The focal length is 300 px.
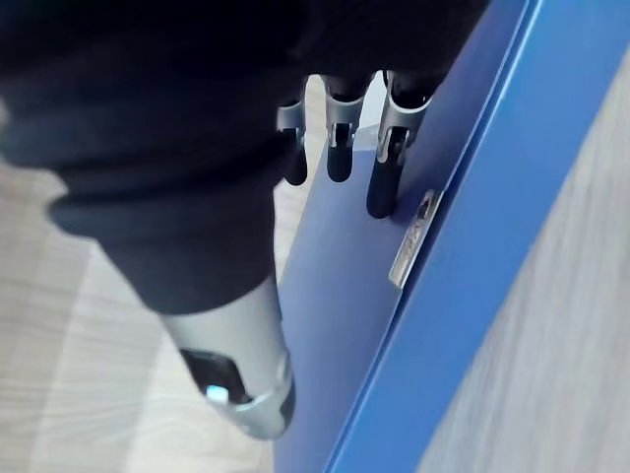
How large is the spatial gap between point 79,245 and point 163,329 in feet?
0.381

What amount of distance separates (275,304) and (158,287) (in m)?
0.025

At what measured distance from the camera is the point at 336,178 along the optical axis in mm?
157

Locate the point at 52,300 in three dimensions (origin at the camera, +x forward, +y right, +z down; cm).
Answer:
(28.8, -24.7, 5.1)

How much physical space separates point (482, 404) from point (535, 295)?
0.053m

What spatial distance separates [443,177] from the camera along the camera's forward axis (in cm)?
10.5

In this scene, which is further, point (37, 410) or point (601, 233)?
point (37, 410)

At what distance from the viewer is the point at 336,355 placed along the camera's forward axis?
0.534 feet

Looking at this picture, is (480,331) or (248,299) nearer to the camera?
(248,299)

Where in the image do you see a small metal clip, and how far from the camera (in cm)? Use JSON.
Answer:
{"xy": [413, 237], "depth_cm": 11.6}

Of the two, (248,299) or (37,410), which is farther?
(37,410)

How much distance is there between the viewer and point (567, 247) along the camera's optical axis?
11.4cm

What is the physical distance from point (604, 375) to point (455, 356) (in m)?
0.049

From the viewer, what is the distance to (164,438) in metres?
0.307

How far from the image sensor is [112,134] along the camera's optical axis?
0.041m

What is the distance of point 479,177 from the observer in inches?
3.93

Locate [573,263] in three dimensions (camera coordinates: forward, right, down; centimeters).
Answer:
(11.2, 10.1, 0.6)

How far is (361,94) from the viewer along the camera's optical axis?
0.118 m
